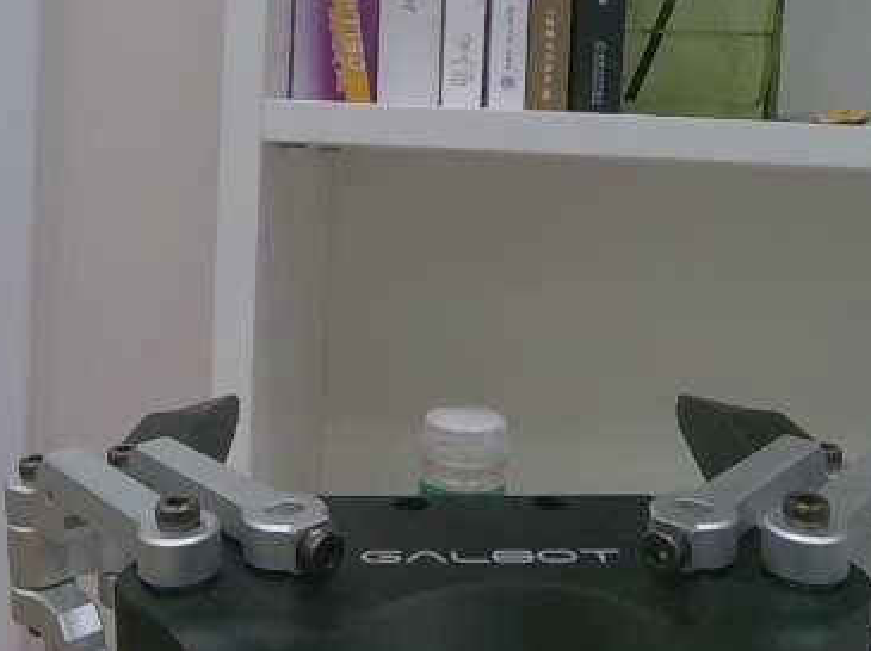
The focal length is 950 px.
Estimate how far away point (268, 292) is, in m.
0.434
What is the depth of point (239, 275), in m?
0.405
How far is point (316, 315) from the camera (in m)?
0.592
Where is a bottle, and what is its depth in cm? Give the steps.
Position in the image: (464, 442)
Edges: (421, 453), (507, 453)
Size in pixels = 507 - 421 = 86 px
True size: about 4.1 cm
Depth = focal length * true size / size in pixels = 950 * 4.1 / 86 = 45.3 cm
